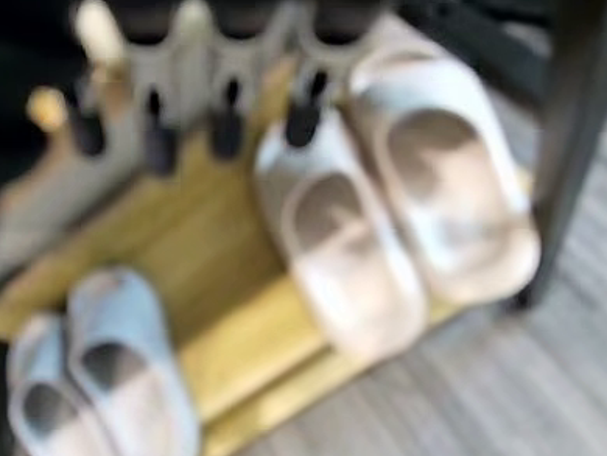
Prompt: Which is closer to where the photo was taken from, the surface at (262, 347) or the surface at (35, 313)?
Response: the surface at (262, 347)

Prompt: Is the surface at (357, 224) nearer the camera than the surface at (561, 145) is? Return a boolean.
Response: false

Prompt: What distance separates the surface at (83, 364) from the camera (centimeters)?
Response: about 46.7 cm

Prompt: Please tell me the depth of the surface at (129, 299) as seen from the camera. [centimeters]
Response: about 49.3 cm

Prompt: Along the viewing direction, how far away is the surface at (277, 438) (centimeters)?
Response: about 70.9 cm

